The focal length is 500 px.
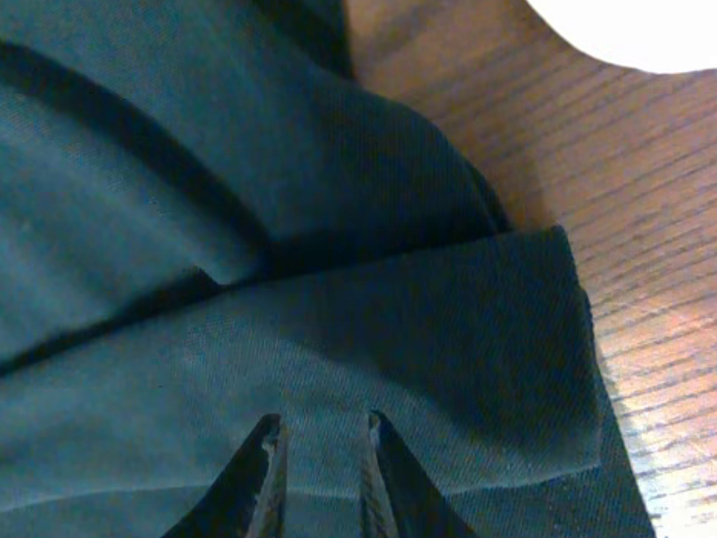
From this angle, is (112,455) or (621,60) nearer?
(621,60)

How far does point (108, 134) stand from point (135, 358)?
6.6 cm

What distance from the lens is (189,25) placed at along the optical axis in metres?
0.128

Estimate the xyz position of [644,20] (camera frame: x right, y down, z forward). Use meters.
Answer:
(0.058, -0.051, 0.106)

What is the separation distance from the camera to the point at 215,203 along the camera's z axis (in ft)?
0.448

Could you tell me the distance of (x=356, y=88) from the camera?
0.401ft

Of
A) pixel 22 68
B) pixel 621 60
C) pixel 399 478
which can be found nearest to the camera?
pixel 399 478

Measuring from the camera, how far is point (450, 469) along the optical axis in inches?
4.82

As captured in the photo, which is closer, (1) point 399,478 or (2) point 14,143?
(1) point 399,478

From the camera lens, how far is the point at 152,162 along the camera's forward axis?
0.137m

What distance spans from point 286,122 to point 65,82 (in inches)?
2.73

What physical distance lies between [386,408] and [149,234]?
84 mm

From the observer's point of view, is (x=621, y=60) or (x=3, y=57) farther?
(x=3, y=57)

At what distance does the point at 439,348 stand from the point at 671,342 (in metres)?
0.055

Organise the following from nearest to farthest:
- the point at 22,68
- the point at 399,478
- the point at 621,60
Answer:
the point at 399,478 → the point at 621,60 → the point at 22,68

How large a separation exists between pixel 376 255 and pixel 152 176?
6.7cm

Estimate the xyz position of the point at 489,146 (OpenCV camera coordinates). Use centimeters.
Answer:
(3.1, -2.9, 12.1)

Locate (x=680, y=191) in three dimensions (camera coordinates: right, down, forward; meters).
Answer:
(0.072, -0.017, 0.115)

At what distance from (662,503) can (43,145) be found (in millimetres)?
195

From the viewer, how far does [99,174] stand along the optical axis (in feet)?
0.457

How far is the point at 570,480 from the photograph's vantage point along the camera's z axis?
0.126 metres

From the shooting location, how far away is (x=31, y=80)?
0.138 meters

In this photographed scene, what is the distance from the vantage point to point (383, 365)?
12.3 cm
